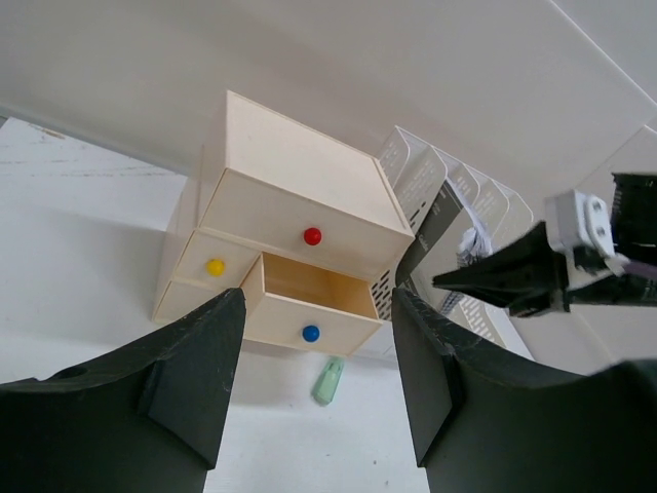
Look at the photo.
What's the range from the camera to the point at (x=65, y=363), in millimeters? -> 399 mm
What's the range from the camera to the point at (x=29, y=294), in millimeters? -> 428 mm
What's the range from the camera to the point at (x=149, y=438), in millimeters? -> 73 mm
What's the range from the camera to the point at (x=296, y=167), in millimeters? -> 429 mm
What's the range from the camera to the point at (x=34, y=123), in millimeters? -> 617 mm
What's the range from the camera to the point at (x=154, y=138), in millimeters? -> 685 mm
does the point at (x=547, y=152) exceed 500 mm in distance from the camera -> Yes
